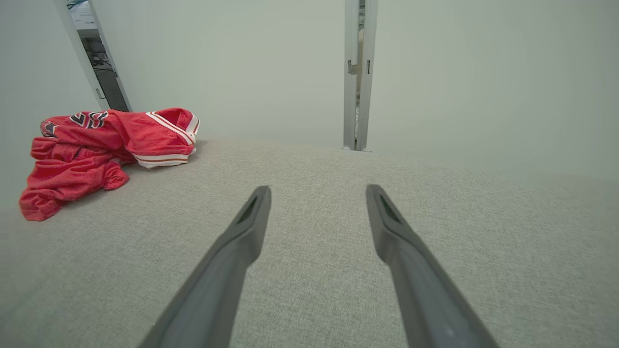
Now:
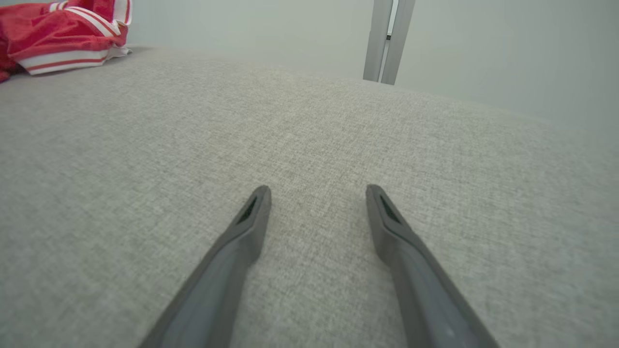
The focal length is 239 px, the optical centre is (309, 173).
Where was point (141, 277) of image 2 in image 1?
[291, 252]
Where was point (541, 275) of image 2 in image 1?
[424, 234]
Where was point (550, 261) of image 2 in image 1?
[428, 229]
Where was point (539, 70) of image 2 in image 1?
[460, 126]
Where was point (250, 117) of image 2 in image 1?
[298, 189]
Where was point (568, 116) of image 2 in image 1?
[489, 152]
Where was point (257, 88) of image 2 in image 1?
[293, 171]
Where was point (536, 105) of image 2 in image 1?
[466, 148]
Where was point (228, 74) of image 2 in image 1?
[272, 164]
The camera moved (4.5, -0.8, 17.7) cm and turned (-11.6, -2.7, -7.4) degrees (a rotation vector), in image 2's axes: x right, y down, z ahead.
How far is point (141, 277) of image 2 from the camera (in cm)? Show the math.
Same point in image 1: (291, 252)
Lens distortion: small
With the camera's turn undone = (291, 252) rotated by (11.6, 2.7, 7.4) degrees = (296, 199)
Disparity in x = 296 − 141 = 155 px
Pixels from centre = 296 − 309 = -13 px
Depth = (focal length × move right − pixels from centre × move ahead) / disparity = (239 × 4.5 − (-13) × 17.7) / 155 = (1075.5 − (-230.1)) / 155 = 1305.6 / 155 = 8.4 cm
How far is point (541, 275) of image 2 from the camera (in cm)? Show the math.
Same point in image 1: (424, 234)
Lens distortion: too large to triangulate
Estimated depth ≈ 8.4 cm
